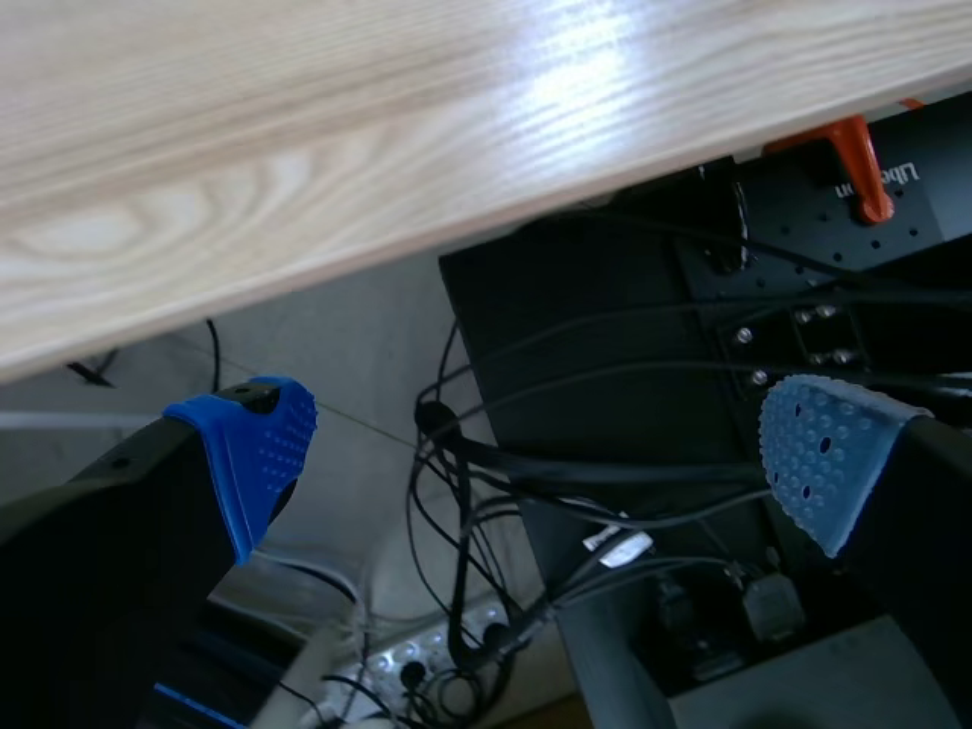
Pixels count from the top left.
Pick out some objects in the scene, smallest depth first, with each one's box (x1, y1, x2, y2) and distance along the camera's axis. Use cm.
1. black cable: [463, 489, 772, 532]; 37.2 cm
2. black cable: [554, 556, 737, 609]; 38.8 cm
3. orange clamp handle: [764, 115, 895, 223]; 41.4 cm
4. black cable: [521, 208, 899, 289]; 42.1 cm
5. black cable: [434, 668, 484, 721]; 86.9 cm
6. white power strip: [299, 595, 507, 729]; 87.0 cm

